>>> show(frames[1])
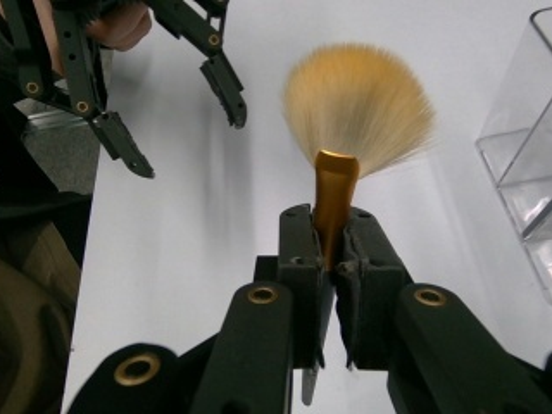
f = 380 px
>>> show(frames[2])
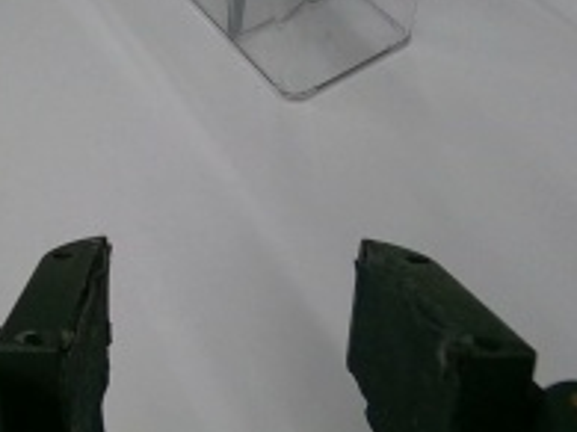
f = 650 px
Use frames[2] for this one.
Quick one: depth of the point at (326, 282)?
about 212 mm
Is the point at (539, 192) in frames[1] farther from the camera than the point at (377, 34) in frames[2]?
no
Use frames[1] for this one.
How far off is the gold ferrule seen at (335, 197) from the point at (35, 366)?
about 368 mm
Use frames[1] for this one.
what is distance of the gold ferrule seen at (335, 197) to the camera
about 89 mm
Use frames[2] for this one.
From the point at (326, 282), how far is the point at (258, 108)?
about 79 mm
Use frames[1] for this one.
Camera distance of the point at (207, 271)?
about 263 mm
